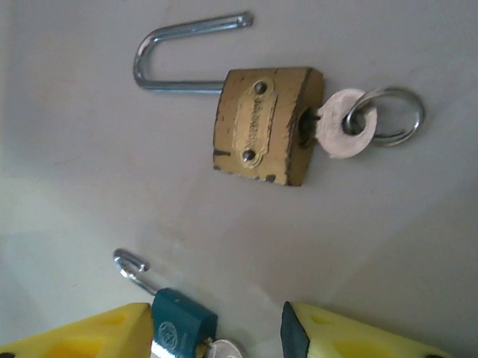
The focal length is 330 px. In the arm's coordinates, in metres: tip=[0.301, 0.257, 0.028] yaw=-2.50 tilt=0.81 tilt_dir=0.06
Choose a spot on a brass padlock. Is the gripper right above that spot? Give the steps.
Brass padlock: pixel (266, 126)
Where the gripper would land: (251, 304)
Error right in the picture ≈ 0.012 m
Error up in the picture ≈ 0.053 m
Picture right, in the arm's axes = (cos(yaw), sin(yaw)) = (cos(-2.50), sin(-2.50)) = (-0.801, -0.598)
Picture up, in the arm's axes = (-sin(yaw), cos(yaw)) = (0.598, -0.801)
Move = error right × picture right + error up × picture up = 0.012 × (-0.801, -0.598) + 0.053 × (0.598, -0.801) = (0.022, -0.050) m
Goal = tip + move = (0.301, 0.257) + (0.022, -0.050) = (0.323, 0.207) m
Length of the move = √(0.022² + (-0.050)²) = 0.055 m
Lined up (within 0.02 m)? 0.055 ≥ 0.02, so no
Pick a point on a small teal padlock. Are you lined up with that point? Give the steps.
Small teal padlock: pixel (182, 332)
Where the gripper would land: (251, 304)
Error right in the picture ≈ -0.022 m
Error up in the picture ≈ -0.012 m
Picture right, in the arm's axes = (cos(yaw), sin(yaw)) = (cos(-2.50), sin(-2.50)) = (-0.801, -0.598)
Picture up, in the arm's axes = (-sin(yaw), cos(yaw)) = (0.598, -0.801)
Move = error right × picture right + error up × picture up = -0.022 × (-0.801, -0.598) + (-0.012) × (0.598, -0.801) = (0.010, 0.023) m
Goal = tip + move = (0.301, 0.257) + (0.010, 0.023) = (0.311, 0.280) m
Length of the move = √(0.010² + 0.023²) = 0.025 m
Lined up (within 0.02 m)? 0.025 ≥ 0.02, so no
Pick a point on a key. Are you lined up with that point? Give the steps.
Key: pixel (222, 357)
Where the gripper would land: (251, 304)
Error right in the picture ≈ -0.013 m
Error up in the picture ≈ -0.022 m
Picture right, in the arm's axes = (cos(yaw), sin(yaw)) = (cos(-2.50), sin(-2.50)) = (-0.801, -0.598)
Picture up, in the arm's axes = (-sin(yaw), cos(yaw)) = (0.598, -0.801)
Move = error right × picture right + error up × picture up = -0.013 × (-0.801, -0.598) + (-0.022) × (0.598, -0.801) = (-0.003, 0.025) m
Goal = tip + move = (0.301, 0.257) + (-0.003, 0.025) = (0.298, 0.282) m
Length of the move = √((-0.003)² + 0.025²) = 0.025 m
Lined up (within 0.02 m)? 0.025 ≥ 0.02, so no
